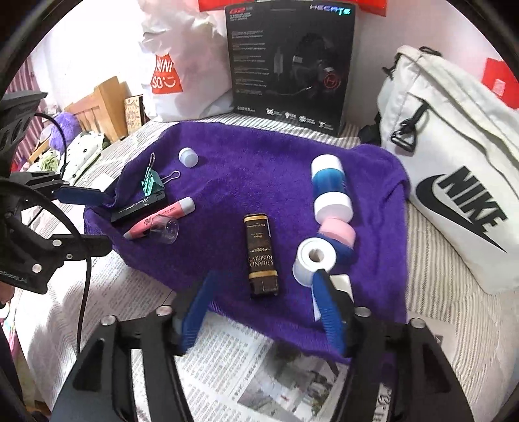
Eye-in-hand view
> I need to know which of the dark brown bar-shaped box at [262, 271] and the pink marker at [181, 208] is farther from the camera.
The pink marker.
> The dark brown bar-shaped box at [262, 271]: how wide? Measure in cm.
2.0 cm.
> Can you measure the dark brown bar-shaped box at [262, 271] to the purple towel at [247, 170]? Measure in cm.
13.7 cm.
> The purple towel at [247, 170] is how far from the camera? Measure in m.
0.243 m.
